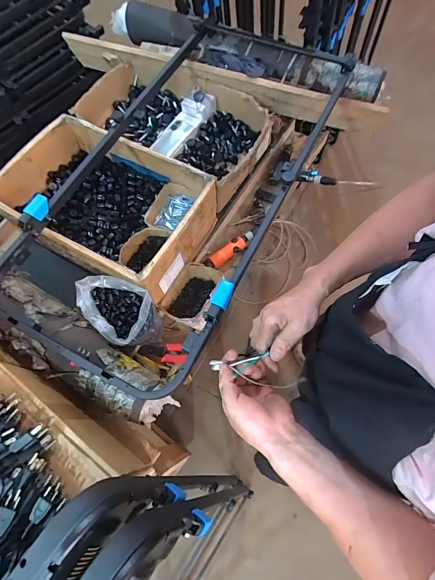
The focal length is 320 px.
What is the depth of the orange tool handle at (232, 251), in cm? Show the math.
Endpoints: (211, 264), (252, 233)
Actual size ≈ 15.4 cm
Size in the image = √((252 − 211)² + (264 − 233)²) = 51 px
Distance from the camera = focal length × actual size ÷ size in the image = 320 × 15.4 ÷ 51 = 96.6 cm
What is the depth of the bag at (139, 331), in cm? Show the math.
Endpoints: (76, 306), (155, 306)
Actual size ≈ 19.1 cm
Size in the image = 155 − 76 = 79 px
Distance from the camera = focal length × actual size ÷ size in the image = 320 × 19.1 ÷ 79 = 77.4 cm
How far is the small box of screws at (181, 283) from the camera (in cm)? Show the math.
Endpoints: (202, 264), (178, 324)
Actual size ≈ 17.4 cm
Size in the image = √((202 − 178)² + (324 − 264)²) = 65 px
Distance from the camera = focal length × actual size ÷ size in the image = 320 × 17.4 ÷ 65 = 85.7 cm
